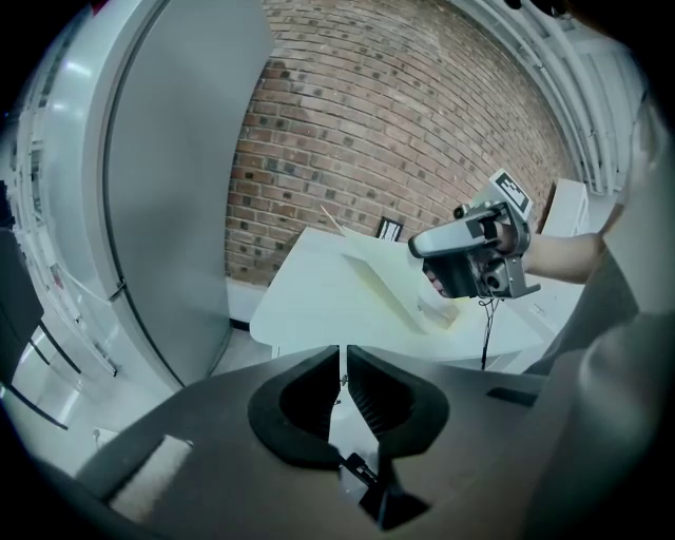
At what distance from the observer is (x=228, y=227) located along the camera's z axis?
672mm

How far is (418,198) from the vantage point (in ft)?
2.29

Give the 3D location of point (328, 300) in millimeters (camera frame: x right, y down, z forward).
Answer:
(-23, 61, 297)

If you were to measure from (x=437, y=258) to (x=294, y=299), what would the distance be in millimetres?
230

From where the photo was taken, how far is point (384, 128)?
1.777ft

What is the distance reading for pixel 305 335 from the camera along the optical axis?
215 millimetres

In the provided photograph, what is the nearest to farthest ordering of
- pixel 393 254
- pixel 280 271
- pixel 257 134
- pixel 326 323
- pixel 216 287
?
pixel 393 254 < pixel 326 323 < pixel 280 271 < pixel 257 134 < pixel 216 287

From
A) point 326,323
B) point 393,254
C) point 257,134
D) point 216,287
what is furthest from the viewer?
point 216,287

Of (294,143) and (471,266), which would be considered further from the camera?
(294,143)

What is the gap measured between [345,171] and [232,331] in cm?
112.1

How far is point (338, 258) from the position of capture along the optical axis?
49.8 centimetres

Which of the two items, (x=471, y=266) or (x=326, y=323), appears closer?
(x=471, y=266)

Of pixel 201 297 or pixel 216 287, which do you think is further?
pixel 216 287

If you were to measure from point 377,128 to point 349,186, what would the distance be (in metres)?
0.28

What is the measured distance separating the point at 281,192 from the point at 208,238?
35.4 centimetres

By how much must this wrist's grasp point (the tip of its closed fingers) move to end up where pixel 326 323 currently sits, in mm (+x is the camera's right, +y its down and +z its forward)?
(-30, 34, 133)

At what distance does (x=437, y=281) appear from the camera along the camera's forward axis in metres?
0.18

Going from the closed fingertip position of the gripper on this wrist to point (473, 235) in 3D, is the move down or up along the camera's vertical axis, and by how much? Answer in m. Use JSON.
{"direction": "up", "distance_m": 0.086}

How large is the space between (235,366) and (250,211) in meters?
0.82

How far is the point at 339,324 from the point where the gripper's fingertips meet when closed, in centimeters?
14.2

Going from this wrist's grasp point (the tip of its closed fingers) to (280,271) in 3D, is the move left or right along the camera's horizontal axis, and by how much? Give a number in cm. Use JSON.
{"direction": "left", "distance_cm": 14.0}

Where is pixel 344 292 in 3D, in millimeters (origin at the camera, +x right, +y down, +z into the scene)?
(8, 53, 339)

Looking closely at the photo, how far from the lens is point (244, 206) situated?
640 mm

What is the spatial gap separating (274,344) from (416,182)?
0.82m

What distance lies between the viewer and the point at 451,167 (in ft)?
2.06

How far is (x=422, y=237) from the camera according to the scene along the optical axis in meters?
0.15

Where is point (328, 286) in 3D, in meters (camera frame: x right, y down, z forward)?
(-0.026, 0.040, 0.342)
